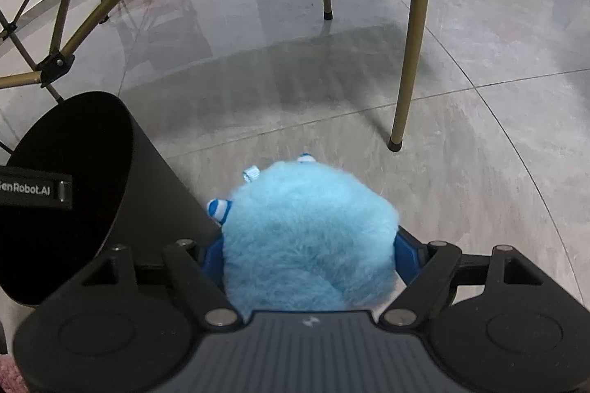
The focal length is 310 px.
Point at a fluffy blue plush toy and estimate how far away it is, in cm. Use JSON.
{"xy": [310, 238], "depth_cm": 10.8}
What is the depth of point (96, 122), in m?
0.267
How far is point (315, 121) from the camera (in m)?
0.544
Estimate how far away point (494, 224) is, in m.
0.413
